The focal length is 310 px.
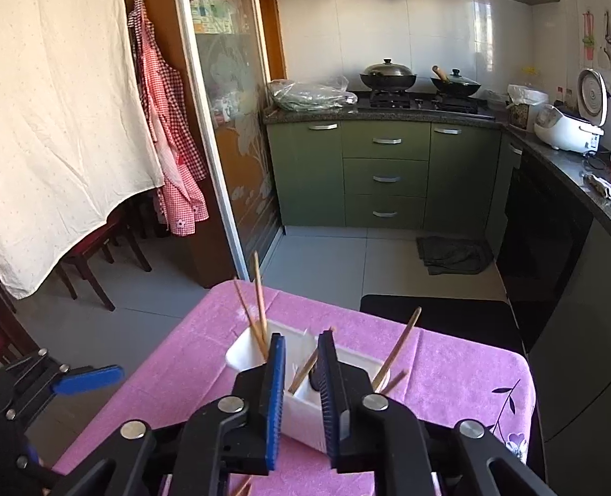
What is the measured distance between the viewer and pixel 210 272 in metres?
1.584

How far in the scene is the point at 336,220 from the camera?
6.295 feet

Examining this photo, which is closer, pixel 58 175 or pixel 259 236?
pixel 58 175

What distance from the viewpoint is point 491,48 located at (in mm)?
1469

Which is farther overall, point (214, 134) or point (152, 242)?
point (152, 242)

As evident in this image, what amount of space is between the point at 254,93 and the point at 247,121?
0.207 m

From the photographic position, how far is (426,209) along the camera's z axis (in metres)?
1.721

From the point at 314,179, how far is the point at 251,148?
1.369 ft

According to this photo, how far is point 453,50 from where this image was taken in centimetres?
155.9

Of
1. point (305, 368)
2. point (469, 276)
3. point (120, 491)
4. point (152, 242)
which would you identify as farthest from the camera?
point (152, 242)

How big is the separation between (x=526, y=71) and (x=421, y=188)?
117.0 centimetres

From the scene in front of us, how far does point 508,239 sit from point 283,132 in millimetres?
1283

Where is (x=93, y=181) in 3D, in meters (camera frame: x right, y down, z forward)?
(-0.751, -0.250, 0.921)

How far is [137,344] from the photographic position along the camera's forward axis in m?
1.386

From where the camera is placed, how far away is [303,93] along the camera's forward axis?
155.2 centimetres

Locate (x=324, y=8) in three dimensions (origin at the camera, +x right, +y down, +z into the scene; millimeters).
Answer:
(134, -1540, 1586)

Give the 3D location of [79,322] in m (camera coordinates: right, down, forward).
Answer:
(-1.392, 0.440, 1.534)

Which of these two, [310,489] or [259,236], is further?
[259,236]

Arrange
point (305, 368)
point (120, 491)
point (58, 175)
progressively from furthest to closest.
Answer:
1. point (58, 175)
2. point (305, 368)
3. point (120, 491)

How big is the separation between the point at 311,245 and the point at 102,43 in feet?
5.211

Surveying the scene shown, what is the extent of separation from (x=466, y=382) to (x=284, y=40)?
2127 mm

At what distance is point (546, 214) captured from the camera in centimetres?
91.6

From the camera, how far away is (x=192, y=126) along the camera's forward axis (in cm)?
113.0
